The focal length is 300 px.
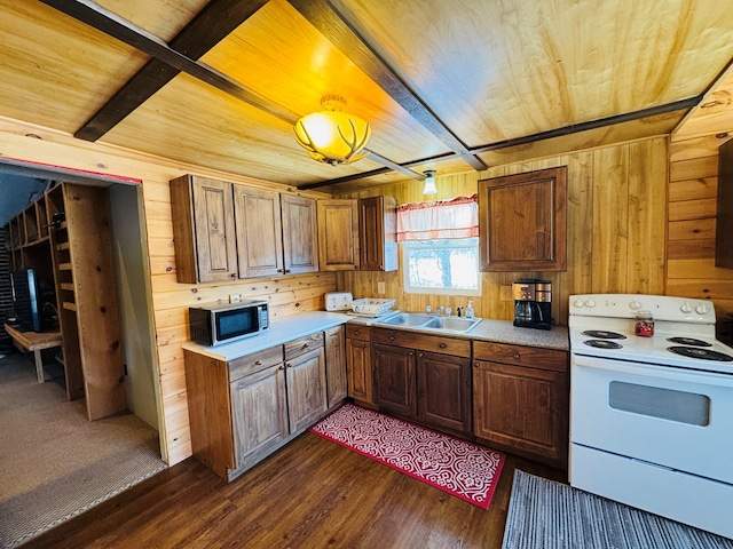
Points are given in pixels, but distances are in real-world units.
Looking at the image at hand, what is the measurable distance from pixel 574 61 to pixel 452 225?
1.72 metres

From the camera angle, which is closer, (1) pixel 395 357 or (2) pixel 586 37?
(2) pixel 586 37

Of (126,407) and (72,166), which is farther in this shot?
(126,407)

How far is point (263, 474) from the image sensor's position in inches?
85.6

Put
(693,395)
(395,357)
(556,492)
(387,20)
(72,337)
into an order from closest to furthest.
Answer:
(387,20) → (693,395) → (556,492) → (395,357) → (72,337)

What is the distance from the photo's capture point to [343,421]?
110 inches

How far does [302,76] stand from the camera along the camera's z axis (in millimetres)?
1300

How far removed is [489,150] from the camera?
7.32 ft

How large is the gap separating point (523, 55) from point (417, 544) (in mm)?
2398

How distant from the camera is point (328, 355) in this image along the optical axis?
2.81m

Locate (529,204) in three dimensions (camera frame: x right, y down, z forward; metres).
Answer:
(1.23, -0.53, 2.25)

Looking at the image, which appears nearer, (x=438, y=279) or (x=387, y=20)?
(x=387, y=20)

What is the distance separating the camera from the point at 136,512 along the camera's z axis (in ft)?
6.11

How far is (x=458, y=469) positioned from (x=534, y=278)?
162cm

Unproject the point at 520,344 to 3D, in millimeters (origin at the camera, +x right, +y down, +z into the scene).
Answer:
(1081, 494, 2102)

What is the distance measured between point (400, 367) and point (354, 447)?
29.3 inches

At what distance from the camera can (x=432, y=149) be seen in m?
2.22

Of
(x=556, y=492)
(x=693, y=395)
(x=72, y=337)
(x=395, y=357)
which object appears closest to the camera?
(x=693, y=395)

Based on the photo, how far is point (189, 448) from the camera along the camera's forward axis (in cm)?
239

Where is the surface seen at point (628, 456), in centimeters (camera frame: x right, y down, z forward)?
(152, 106, 174)

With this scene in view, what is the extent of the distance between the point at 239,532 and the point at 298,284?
84.2 inches

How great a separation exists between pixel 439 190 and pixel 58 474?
387 cm

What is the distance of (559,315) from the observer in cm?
251
